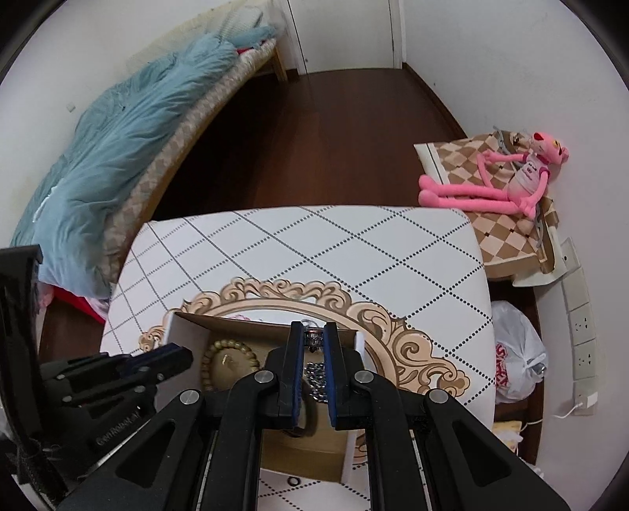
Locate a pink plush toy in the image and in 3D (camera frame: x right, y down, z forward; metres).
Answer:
[511,184], at (0.547, -0.228, 0.473)

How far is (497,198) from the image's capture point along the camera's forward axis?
512mm

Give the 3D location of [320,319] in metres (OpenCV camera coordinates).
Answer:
(0.008, 0.055, 0.252)

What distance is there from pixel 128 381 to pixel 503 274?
0.664m

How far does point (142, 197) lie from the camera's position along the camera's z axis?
0.498 meters

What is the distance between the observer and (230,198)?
3.347 ft

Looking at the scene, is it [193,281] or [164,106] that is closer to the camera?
[193,281]

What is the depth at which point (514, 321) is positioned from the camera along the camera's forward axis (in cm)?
46.2

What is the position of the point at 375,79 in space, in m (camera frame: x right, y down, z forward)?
(0.484, -1.459, 1.430)

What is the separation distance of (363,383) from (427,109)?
162.6 cm

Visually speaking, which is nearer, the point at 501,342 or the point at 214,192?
the point at 501,342

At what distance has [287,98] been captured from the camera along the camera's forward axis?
4.742 feet

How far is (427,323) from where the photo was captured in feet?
0.747

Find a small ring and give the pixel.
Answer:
(313, 335)

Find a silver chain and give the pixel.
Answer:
(316, 377)

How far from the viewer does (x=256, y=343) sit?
0.247m

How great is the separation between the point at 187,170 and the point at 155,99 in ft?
2.458

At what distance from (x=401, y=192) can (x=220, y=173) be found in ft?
2.915

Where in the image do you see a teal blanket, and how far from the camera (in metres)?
(117, 157), 0.405 metres

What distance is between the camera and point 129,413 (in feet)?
0.259

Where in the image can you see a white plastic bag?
[515,353]

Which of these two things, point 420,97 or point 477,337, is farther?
point 420,97

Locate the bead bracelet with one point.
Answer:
(228, 349)
